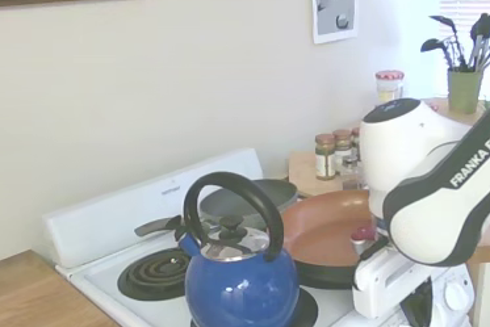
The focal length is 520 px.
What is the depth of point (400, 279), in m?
0.661
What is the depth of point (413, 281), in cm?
68.0
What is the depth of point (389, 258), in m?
0.640
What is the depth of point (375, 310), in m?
0.645
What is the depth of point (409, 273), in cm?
67.1
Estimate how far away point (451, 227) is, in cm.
47.3
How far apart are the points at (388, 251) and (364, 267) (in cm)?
4.1
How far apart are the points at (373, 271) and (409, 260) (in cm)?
6.7
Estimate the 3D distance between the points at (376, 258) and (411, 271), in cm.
6.4
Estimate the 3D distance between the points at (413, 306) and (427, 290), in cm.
3.0
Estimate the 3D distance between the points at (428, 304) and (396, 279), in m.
0.111
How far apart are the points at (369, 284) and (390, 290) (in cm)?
4.2
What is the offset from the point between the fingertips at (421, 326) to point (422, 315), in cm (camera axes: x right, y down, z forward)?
-0.5, -2.2, -2.7
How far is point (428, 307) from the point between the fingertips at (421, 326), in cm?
3.9
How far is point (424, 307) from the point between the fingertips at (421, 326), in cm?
4.4
